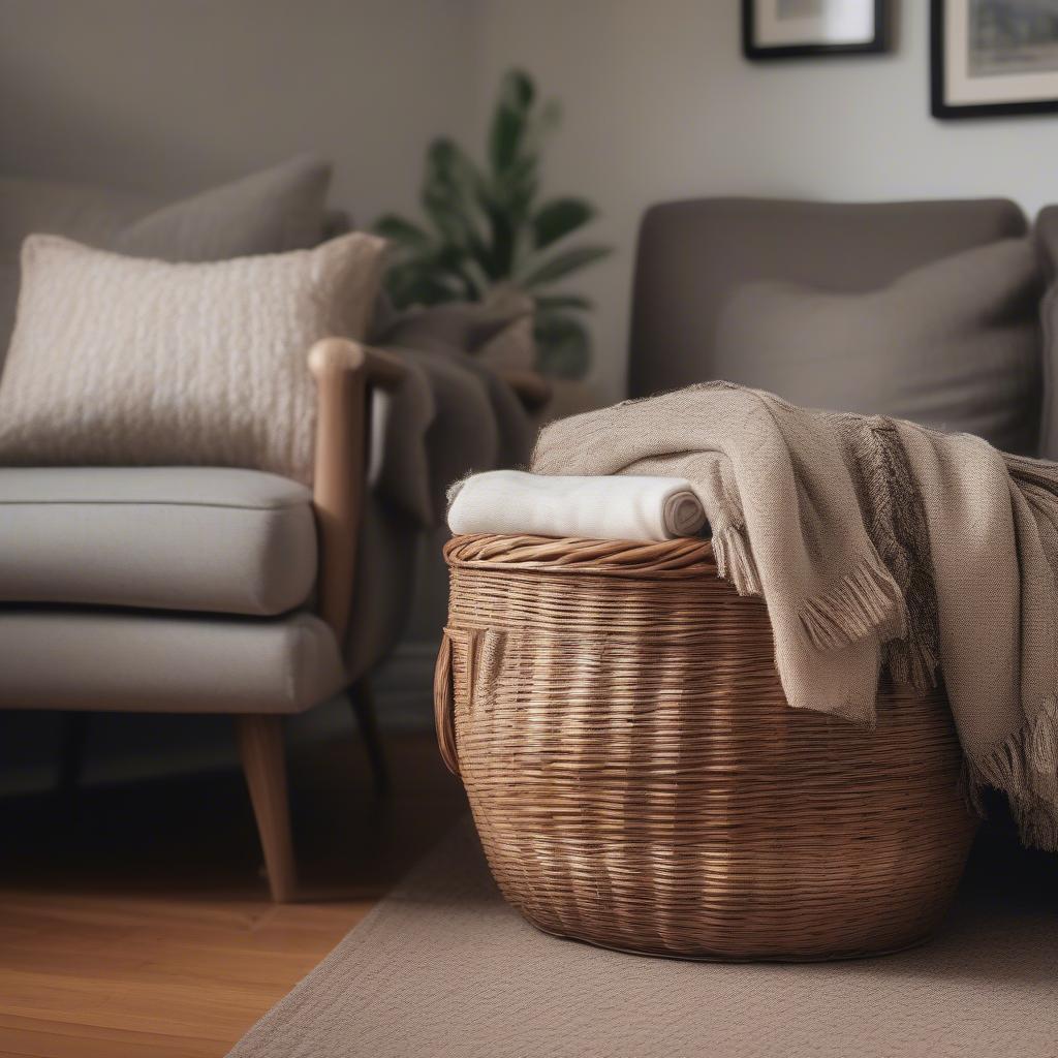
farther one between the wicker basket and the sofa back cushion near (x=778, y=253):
the sofa back cushion
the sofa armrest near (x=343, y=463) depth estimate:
7.6 feet
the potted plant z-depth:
11.1 feet
